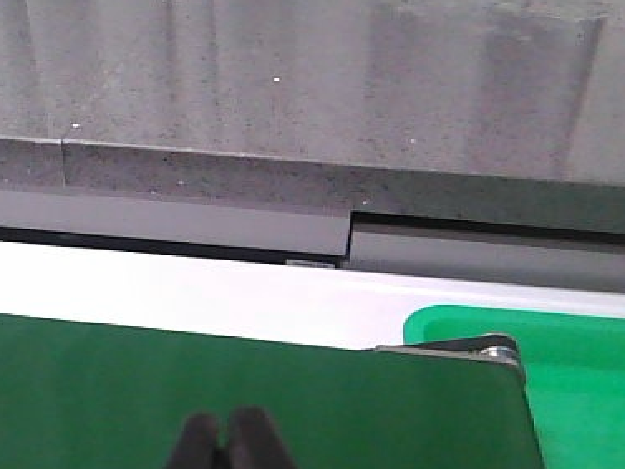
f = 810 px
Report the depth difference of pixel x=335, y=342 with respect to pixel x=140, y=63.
Approximately -18.7 centimeters.
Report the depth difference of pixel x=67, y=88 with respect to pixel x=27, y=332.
Approximately 24.8 centimeters.
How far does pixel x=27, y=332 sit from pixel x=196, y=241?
Approximately 22.2 centimeters.
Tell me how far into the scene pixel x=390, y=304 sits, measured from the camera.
Approximately 61.2 centimeters.
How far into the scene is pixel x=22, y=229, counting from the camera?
Approximately 64.1 centimeters.
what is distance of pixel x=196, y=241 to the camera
Approximately 64.5 centimeters.
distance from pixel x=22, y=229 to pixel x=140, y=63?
Approximately 20.5 centimeters.
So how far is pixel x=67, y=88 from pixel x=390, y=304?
Approximately 32.9 centimeters.
